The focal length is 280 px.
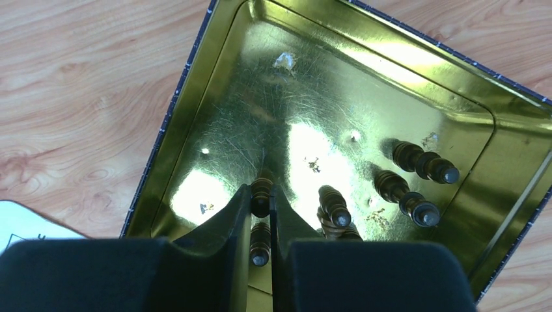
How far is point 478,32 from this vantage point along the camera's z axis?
0.162m

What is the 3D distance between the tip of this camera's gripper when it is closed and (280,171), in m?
0.030

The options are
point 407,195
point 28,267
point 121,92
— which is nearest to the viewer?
point 28,267

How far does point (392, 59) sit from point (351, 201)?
0.293ft

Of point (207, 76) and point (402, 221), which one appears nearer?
point (207, 76)

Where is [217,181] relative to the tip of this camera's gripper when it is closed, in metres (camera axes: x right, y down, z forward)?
(-0.029, -0.002, 0.028)

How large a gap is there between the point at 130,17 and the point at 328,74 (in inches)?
4.69

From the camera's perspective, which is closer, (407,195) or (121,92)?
(407,195)

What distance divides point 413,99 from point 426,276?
15.8cm

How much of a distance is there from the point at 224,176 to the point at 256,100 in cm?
5.1

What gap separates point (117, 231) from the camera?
187 millimetres

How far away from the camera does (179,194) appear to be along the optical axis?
17.8cm

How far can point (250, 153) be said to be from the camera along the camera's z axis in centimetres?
17.4

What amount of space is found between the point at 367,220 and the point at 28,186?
22.2 cm

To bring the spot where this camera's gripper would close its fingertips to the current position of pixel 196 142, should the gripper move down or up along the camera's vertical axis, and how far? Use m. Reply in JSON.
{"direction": "up", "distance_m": 0.027}

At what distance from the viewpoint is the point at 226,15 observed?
0.149 m

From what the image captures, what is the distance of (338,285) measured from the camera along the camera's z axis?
0.099 feet

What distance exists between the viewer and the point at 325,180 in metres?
0.178

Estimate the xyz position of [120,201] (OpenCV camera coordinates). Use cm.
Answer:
(-10.0, 3.0, 18.2)

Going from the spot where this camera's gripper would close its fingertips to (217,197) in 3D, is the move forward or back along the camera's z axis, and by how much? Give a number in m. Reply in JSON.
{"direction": "forward", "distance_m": 0.030}

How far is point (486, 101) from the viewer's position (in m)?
0.163

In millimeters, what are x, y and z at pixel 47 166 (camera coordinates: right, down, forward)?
(-145, 7, 177)

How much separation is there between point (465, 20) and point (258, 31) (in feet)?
0.395

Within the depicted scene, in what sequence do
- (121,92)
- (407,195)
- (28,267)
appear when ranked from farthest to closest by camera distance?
(121,92) > (407,195) > (28,267)

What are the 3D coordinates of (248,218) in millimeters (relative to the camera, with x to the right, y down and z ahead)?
(-9, 23, 104)

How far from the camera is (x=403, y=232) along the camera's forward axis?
18.5cm

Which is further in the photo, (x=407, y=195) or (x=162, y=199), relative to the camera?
(x=162, y=199)
